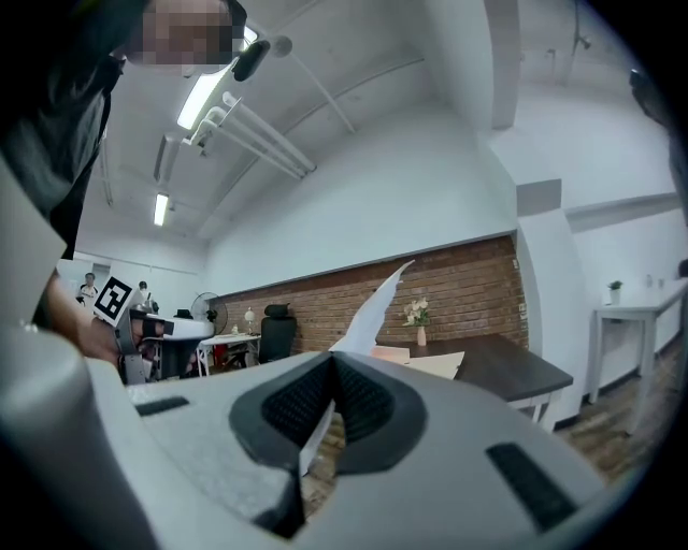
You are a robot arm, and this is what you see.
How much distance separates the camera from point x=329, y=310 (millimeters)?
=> 1609 millimeters from the camera.
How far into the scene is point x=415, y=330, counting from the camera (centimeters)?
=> Roughly 115.3 centimeters.
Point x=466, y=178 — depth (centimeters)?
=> The camera is 94.4 centimeters from point x=466, y=178.
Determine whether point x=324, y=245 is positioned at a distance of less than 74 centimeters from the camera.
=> No.
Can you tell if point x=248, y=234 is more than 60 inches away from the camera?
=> Yes.
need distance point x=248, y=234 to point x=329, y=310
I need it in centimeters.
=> ~196.5 centimeters
